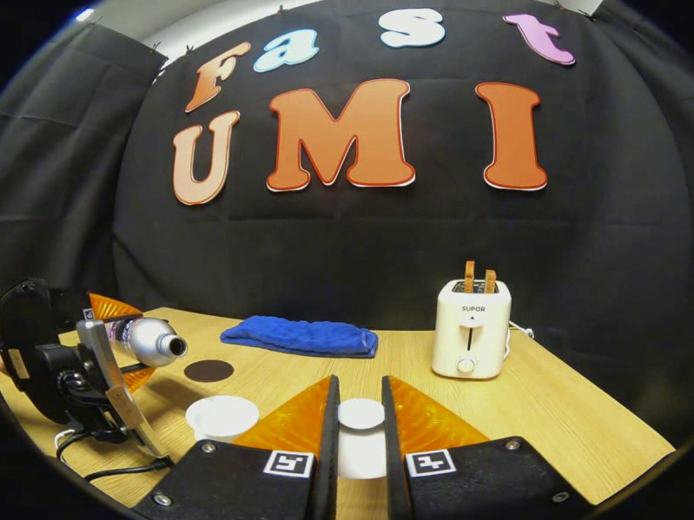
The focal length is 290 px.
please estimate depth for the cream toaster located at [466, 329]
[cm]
Roughly 38.3 cm from the viewpoint.

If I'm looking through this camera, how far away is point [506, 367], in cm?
Close to 40.8 cm.

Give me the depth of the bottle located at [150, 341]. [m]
The camera is 0.244 m from the bottle located at [150, 341].

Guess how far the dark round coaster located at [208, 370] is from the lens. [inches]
I'd say 18.7 in.

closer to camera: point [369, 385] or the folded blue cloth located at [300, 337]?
The closer one is point [369, 385].

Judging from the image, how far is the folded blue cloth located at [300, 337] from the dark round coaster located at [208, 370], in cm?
I get 23.0 cm.

